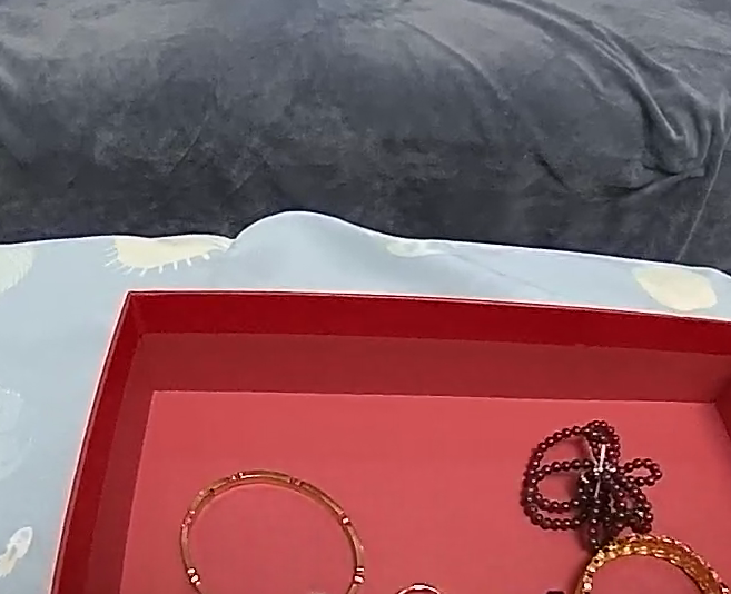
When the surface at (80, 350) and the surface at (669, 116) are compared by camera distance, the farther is the surface at (669, 116).
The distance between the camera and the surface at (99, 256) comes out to 0.310 metres.
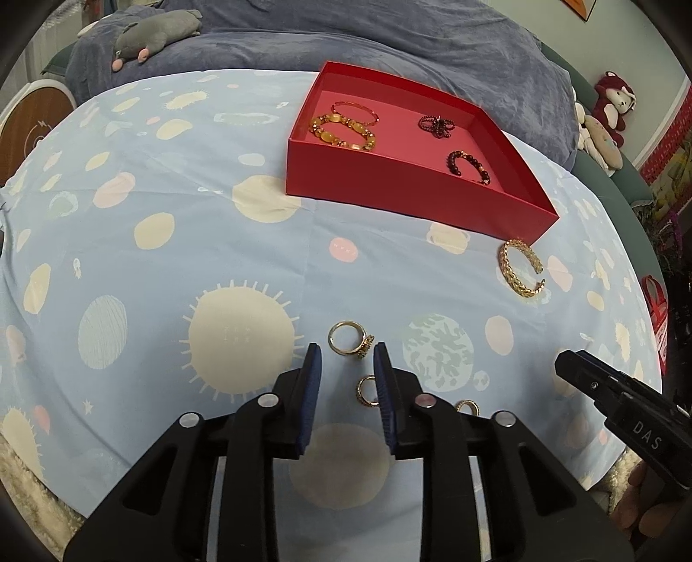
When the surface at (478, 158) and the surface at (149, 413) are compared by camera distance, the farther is the surface at (478, 158).
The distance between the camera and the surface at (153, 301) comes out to 0.129 metres.
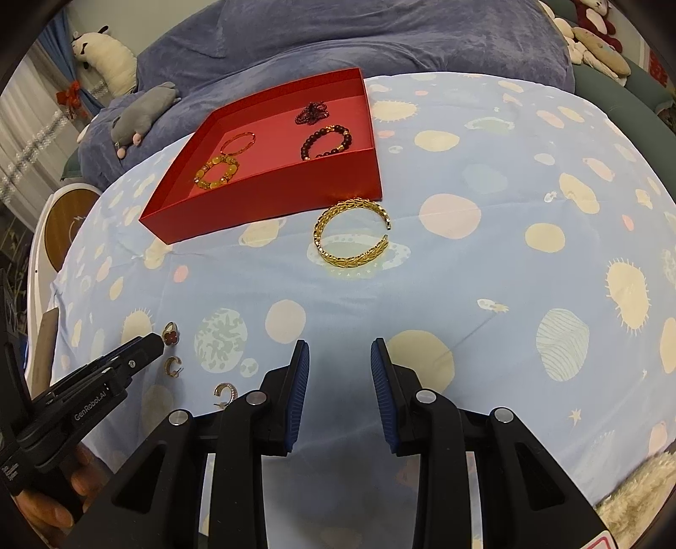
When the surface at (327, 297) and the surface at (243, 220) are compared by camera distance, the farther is the surface at (243, 220).
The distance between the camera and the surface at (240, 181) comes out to 0.179 metres.
